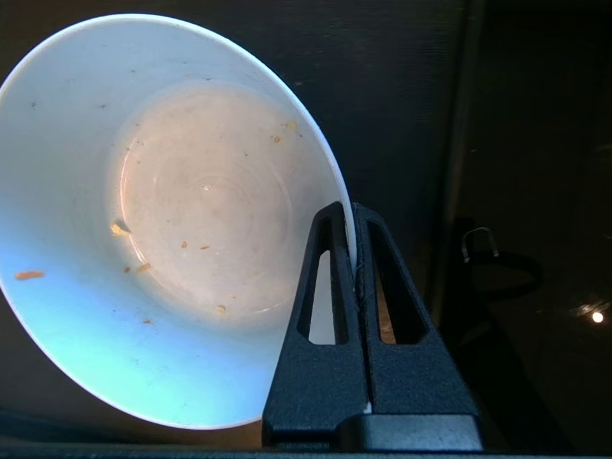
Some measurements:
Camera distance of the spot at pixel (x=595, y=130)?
5.5 inches
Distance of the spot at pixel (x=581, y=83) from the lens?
5.4 inches
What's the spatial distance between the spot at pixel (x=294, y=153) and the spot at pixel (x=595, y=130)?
4.2 inches
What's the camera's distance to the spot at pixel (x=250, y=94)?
6.2 inches
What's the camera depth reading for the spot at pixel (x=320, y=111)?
6.6 inches
